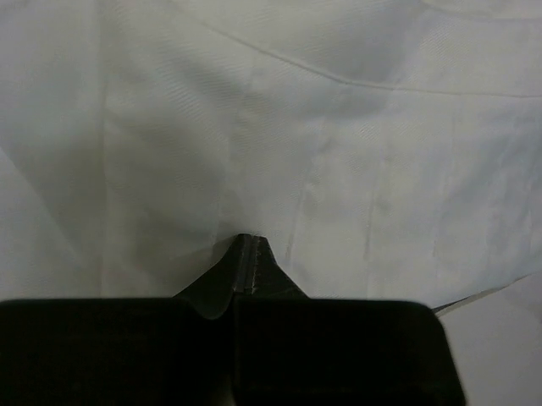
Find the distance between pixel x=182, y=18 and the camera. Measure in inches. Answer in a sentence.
The depth of pixel x=182, y=18 is 4.4 inches.
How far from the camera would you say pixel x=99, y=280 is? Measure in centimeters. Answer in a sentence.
The z-distance from the camera to pixel x=99, y=280 is 13.3 centimeters.
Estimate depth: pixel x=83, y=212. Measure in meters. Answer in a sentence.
Pixel x=83, y=212 lies at roughly 0.123 meters from the camera.
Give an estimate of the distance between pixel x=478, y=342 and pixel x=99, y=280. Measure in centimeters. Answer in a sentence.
From pixel x=478, y=342 to pixel x=99, y=280 it is 31.2 centimeters.
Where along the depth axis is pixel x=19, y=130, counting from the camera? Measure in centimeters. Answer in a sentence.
From where the picture was taken, pixel x=19, y=130 is about 10.5 centimeters away.
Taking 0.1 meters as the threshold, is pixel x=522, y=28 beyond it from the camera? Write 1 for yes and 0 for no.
1
